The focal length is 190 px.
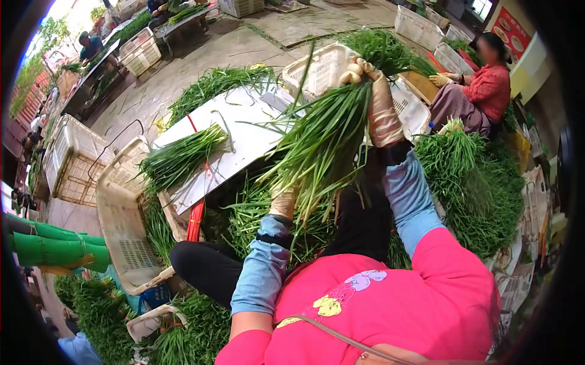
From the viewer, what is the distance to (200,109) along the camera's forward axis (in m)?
0.780

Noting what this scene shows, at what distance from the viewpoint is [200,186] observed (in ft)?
2.126

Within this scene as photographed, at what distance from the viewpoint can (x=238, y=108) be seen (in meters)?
0.779

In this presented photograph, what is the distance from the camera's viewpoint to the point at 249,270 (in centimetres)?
35.6

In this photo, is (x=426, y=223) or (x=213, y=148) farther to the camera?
(x=213, y=148)

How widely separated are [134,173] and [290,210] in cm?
106.3

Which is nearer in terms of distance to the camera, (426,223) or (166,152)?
(426,223)

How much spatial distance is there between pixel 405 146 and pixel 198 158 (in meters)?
0.665

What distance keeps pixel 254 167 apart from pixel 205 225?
464 mm

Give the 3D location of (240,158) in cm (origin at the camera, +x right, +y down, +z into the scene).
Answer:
(-17.8, -5.2, 69.3)

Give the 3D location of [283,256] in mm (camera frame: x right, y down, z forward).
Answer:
(-9, 202, 415)

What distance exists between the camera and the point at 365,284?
0.753ft

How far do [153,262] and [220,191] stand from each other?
68.3 cm

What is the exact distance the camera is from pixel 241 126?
73.8cm

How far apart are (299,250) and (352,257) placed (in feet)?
0.810

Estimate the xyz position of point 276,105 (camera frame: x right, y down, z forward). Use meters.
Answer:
(-0.048, -0.289, 0.776)

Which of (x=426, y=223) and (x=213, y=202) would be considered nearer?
(x=426, y=223)

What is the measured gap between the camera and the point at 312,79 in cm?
99.6

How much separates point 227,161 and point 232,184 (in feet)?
0.299

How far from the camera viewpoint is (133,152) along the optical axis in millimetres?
763

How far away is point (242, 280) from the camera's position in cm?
34.4
